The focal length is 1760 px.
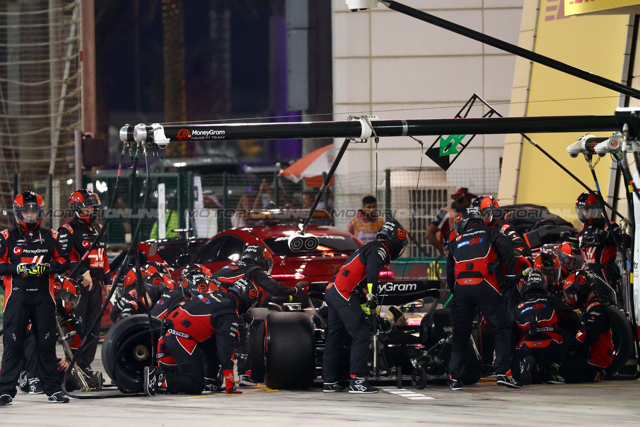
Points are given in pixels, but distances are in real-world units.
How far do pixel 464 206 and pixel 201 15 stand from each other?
4214 centimetres

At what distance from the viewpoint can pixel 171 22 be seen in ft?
218

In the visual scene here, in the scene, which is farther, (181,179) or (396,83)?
(396,83)

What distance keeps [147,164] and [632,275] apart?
17.6ft

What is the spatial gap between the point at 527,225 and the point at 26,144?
31.0 m

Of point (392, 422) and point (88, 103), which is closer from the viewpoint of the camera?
point (392, 422)

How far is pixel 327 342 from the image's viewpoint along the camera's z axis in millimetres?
18125

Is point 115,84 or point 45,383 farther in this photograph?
point 115,84

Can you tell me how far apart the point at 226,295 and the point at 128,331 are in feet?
3.85

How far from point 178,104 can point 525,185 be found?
33.4 meters

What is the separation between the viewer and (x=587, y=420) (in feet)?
46.9

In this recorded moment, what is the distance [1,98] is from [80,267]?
3380 cm

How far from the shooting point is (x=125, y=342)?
17.8 metres

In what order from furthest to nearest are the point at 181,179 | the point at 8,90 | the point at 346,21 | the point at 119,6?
1. the point at 119,6
2. the point at 8,90
3. the point at 346,21
4. the point at 181,179

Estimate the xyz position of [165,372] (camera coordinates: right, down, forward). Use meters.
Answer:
(-1.57, 1.62, 17.92)

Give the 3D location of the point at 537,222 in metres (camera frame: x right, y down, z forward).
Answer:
(3.16, 0.13, 25.69)

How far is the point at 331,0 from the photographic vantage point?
152 ft

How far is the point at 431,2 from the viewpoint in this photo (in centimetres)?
4334

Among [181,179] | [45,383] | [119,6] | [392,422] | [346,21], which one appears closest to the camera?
[392,422]

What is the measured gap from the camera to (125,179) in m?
39.1

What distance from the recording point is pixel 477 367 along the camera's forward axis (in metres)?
18.5

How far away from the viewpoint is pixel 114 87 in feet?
218

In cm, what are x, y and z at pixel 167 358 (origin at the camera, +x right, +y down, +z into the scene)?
(-155, 148, 1797)
